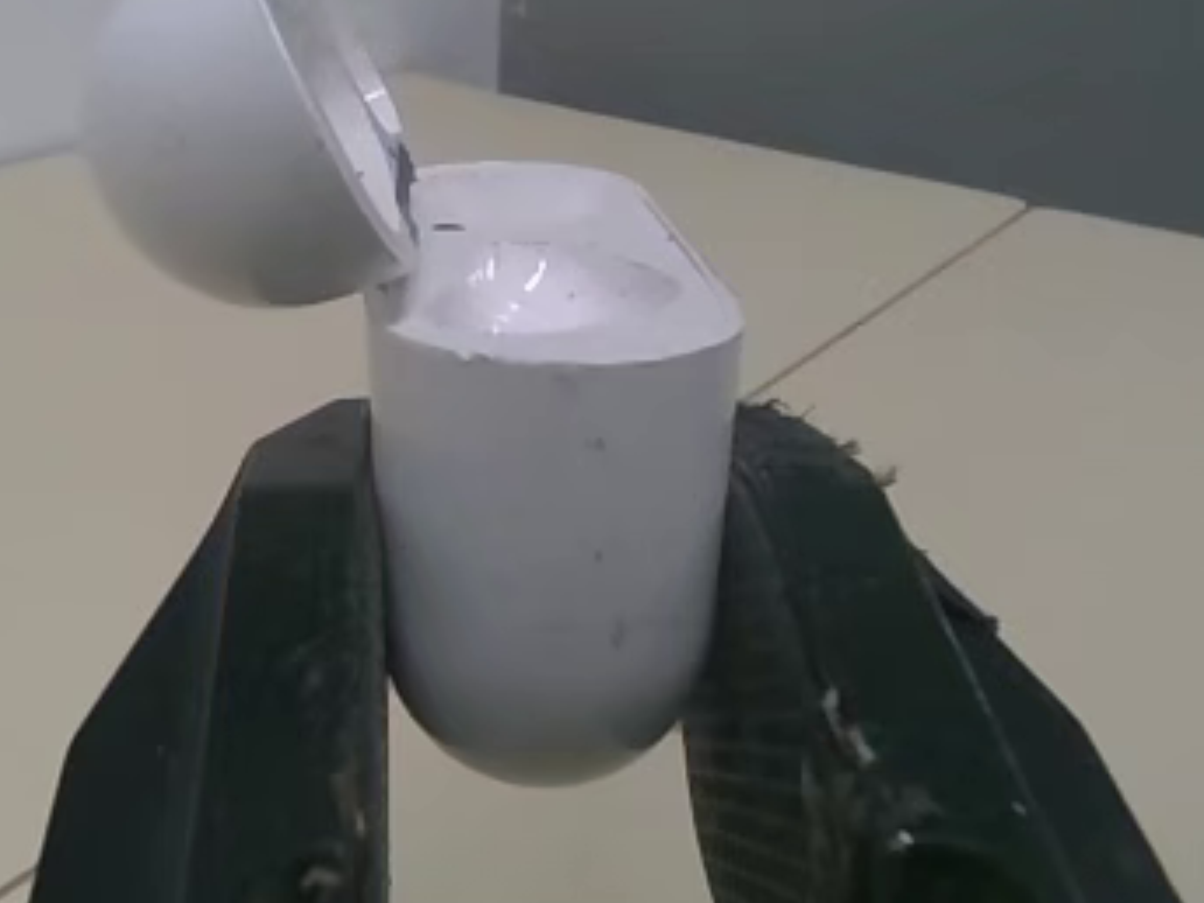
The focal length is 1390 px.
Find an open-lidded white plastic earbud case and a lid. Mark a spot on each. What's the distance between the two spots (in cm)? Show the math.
Open-lidded white plastic earbud case: at (554, 341), depth ≈ 7.0 cm
Lid: at (243, 131), depth ≈ 6.9 cm
Gap across the image ≈ 1.9 cm
Depth gap = 7.0 - 6.9 = 0.1 cm
Straight-line distance = √(gap across the image² + depth gap²) = √(1.9² + 0.1²) = 1.9 cm
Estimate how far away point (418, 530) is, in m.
0.07
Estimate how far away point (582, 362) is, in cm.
6.8
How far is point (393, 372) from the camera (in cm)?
7.4
